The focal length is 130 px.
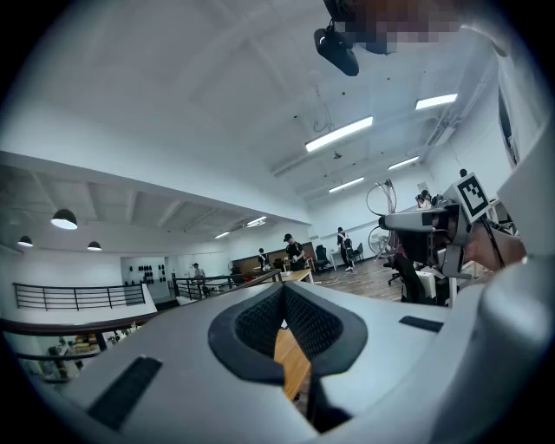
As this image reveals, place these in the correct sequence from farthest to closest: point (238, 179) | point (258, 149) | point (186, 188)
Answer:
point (258, 149) > point (238, 179) > point (186, 188)

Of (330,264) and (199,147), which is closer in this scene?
(199,147)

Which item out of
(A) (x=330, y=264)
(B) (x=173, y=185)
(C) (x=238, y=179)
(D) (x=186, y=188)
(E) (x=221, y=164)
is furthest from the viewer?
(A) (x=330, y=264)

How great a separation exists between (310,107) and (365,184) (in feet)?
14.675

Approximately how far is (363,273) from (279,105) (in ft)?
16.365

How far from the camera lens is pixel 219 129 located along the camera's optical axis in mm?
2008

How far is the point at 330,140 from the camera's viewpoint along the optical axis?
1966mm

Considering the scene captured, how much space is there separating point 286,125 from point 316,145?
91.5 cm

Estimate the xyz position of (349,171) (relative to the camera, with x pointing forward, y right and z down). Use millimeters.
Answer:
(4459, 2682, -1875)

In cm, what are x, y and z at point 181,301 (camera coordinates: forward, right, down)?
(408.7, -400.0, 332.4)

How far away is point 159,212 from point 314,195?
667.6cm

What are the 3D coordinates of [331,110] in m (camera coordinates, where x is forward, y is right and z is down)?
(2.124, 1.079, -2.278)

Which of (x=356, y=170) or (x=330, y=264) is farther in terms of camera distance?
(x=330, y=264)

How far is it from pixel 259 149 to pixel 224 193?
5.600 feet

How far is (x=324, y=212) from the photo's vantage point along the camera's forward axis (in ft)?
19.171

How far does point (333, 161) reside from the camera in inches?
152.91

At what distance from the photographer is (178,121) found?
1.277 meters

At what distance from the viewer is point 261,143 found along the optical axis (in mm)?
2720

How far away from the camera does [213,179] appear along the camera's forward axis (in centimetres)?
173.0

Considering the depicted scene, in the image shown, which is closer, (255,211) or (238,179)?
(238,179)

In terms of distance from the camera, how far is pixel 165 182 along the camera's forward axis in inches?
42.64

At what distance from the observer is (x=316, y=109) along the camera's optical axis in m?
2.084

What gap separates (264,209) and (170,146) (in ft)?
6.491
